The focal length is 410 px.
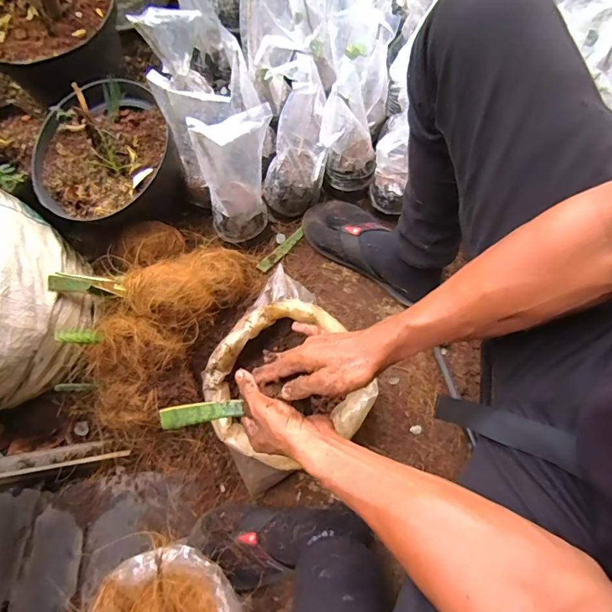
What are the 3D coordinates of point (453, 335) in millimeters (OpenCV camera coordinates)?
(136, 27, 379)

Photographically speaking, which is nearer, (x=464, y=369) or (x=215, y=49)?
(x=464, y=369)

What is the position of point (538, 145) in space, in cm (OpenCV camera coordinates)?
(19.3, -13.3, 34.3)

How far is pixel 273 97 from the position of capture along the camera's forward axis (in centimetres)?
70.6

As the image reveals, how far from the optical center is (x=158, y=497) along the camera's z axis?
618 mm

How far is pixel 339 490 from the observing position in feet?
1.22

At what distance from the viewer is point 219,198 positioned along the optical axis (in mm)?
631

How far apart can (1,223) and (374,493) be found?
62.3 cm

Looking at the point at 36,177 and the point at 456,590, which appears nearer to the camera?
the point at 456,590

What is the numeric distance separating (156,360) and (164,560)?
251 millimetres

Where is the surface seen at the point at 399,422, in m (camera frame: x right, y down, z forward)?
(0.150, 0.187, 0.664)

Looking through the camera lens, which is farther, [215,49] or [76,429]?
[215,49]

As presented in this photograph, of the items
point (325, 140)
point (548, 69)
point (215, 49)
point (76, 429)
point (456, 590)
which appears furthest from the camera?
point (215, 49)

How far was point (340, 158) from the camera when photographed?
0.68m

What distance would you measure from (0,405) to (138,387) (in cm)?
23.7

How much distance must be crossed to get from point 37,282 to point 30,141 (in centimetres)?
27.8

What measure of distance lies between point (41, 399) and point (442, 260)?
0.68 metres

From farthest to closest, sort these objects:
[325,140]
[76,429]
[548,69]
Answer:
1. [76,429]
2. [325,140]
3. [548,69]

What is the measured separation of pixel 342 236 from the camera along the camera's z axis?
698 mm

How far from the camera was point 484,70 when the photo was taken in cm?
33.4

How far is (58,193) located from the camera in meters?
0.68

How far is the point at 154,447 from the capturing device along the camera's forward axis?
653 millimetres

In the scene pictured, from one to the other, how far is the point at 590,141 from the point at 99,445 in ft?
2.41
